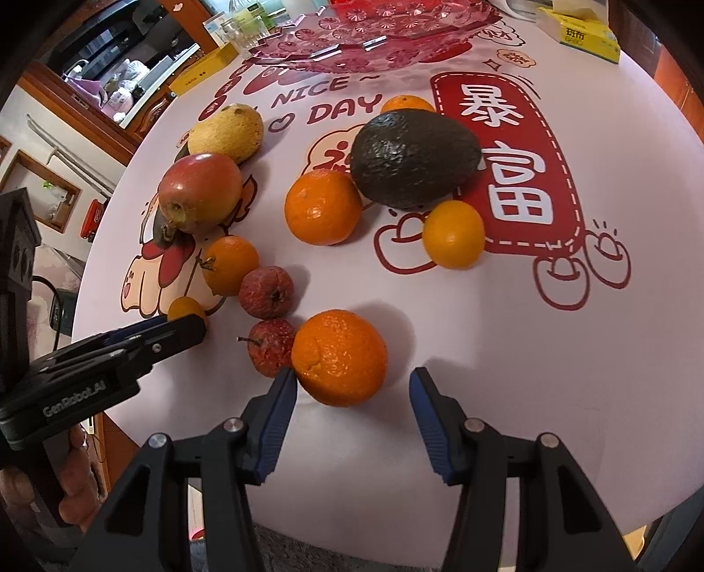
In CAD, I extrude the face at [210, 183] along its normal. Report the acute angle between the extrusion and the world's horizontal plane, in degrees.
25 degrees
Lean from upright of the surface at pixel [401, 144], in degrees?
71 degrees
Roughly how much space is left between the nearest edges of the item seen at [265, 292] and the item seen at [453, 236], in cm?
7 centimeters
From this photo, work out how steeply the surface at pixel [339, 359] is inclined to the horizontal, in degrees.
6 degrees
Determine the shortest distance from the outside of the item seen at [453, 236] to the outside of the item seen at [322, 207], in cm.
4 centimeters
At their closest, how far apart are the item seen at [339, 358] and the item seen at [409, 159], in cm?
6 centimeters
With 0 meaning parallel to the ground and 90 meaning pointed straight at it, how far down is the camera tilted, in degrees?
65 degrees
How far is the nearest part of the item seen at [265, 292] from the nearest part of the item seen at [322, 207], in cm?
2 centimeters
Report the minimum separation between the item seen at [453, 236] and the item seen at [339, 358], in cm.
4 centimeters
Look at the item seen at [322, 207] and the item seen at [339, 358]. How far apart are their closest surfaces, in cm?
4 centimeters
